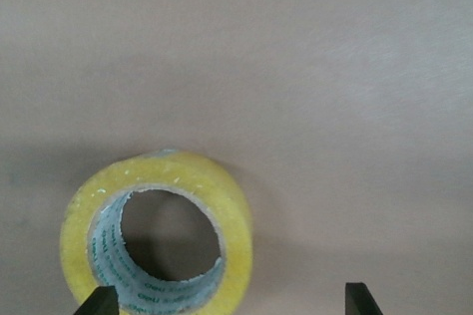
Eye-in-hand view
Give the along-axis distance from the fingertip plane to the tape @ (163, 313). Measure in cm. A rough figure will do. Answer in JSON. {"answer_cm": 6}
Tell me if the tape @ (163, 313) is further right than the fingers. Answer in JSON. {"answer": false}
